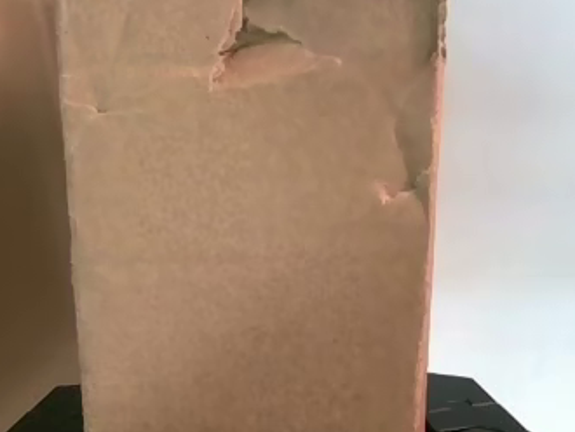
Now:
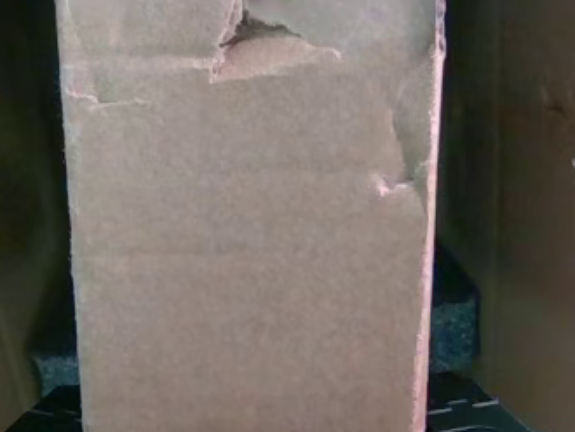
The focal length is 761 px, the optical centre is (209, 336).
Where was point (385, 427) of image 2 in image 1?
moved
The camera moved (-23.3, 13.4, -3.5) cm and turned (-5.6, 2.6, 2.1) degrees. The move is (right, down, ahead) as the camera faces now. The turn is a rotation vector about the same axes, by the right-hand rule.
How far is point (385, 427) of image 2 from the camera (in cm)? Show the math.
Same point in image 1: it moved, so can't triangulate
Depth ≈ 12.3 cm
